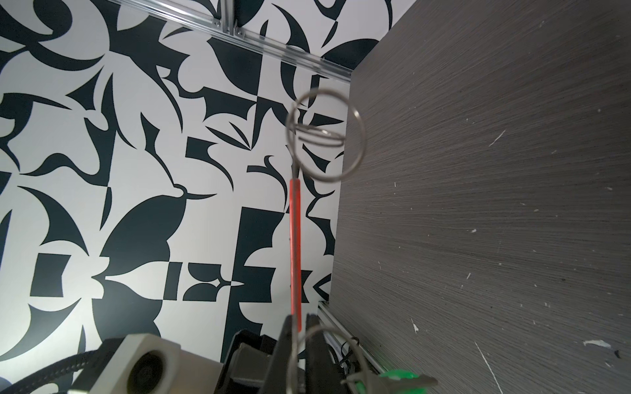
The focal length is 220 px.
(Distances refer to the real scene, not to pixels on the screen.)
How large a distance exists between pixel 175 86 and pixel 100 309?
581mm

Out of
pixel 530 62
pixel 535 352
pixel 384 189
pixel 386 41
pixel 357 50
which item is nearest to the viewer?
pixel 535 352

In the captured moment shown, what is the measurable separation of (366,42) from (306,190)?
1.463 ft

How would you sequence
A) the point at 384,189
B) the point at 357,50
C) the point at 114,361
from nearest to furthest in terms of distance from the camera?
the point at 114,361 → the point at 384,189 → the point at 357,50

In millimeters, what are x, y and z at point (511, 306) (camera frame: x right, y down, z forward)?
(239, 114, 250)

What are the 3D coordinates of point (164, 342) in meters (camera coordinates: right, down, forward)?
(-0.084, 0.083, 0.137)

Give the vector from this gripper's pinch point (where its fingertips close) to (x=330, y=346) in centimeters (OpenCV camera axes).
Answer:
(7.4, 28.6, 44.6)

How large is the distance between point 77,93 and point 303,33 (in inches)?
24.15

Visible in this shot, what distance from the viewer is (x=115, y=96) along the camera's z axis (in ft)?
1.91

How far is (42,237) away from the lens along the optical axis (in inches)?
20.60

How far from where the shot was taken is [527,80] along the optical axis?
265 mm

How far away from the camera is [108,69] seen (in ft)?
1.91

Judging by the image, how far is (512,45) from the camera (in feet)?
0.93

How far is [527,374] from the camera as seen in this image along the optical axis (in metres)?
0.23

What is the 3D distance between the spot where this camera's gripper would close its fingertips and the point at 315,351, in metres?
0.03

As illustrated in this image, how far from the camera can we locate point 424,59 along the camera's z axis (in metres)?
0.43

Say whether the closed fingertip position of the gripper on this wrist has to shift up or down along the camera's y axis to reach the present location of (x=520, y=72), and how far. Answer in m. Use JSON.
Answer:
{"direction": "up", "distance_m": 0.197}

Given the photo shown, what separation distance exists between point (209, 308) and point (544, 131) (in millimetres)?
745

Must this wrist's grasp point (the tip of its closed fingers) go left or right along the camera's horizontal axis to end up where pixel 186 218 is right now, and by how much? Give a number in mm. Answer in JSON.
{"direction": "left", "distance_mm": 319}

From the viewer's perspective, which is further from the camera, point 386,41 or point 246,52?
point 246,52

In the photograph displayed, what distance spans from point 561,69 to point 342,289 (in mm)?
537

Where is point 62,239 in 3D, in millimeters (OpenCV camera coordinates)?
(-576, 90, 535)

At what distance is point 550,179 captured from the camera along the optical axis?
23.3 centimetres

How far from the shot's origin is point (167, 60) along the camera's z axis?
0.62 m

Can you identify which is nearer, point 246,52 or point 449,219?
point 449,219

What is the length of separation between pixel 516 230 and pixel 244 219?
1.938 feet

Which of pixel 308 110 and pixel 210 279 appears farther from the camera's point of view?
pixel 308 110
